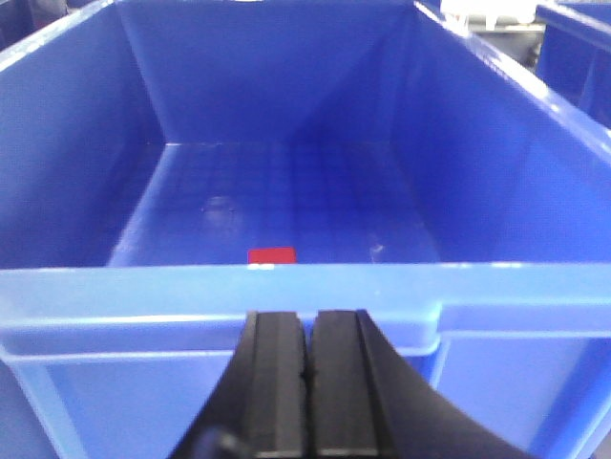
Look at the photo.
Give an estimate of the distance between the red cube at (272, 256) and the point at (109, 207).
About 0.200 metres.

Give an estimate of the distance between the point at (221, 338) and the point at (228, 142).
About 0.475 metres.

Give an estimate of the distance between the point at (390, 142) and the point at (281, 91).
About 0.151 metres.

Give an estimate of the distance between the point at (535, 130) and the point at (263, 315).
About 0.229 metres.

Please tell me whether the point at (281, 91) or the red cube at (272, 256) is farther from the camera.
I think the point at (281, 91).

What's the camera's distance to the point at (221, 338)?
Roughly 0.150 metres.

